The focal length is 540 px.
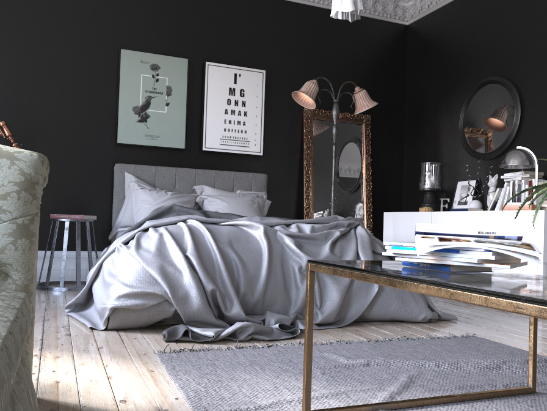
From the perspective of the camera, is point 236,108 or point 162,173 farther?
point 236,108

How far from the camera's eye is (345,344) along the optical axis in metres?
3.12

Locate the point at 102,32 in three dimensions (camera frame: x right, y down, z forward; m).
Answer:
(-1.90, -1.91, 6.04)

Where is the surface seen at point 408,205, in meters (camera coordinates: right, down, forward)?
(1.84, 0.00, 7.36)

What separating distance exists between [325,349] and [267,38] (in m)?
4.77

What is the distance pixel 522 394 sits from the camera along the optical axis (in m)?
2.26

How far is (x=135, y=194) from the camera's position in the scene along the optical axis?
18.6 ft

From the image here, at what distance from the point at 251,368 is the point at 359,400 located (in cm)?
61

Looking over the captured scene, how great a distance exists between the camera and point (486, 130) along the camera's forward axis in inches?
238

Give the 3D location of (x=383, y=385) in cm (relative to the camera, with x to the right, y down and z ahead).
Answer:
(48, 78, 234)

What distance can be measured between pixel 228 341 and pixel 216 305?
14.0 inches

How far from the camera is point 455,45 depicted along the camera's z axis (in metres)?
6.64

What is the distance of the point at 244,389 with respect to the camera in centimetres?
221

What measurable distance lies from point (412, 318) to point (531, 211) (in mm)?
1608

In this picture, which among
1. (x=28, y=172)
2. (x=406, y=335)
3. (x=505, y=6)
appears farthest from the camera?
(x=505, y=6)

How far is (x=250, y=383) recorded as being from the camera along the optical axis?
7.54ft

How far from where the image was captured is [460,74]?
6.52m

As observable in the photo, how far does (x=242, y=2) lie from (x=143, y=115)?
1.90m

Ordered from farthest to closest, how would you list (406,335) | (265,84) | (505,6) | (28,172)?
(265,84) → (505,6) → (406,335) → (28,172)

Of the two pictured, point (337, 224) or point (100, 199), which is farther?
point (100, 199)

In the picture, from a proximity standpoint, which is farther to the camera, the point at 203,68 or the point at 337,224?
the point at 203,68

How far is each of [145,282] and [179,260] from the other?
0.81 ft

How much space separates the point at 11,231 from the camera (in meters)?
1.94
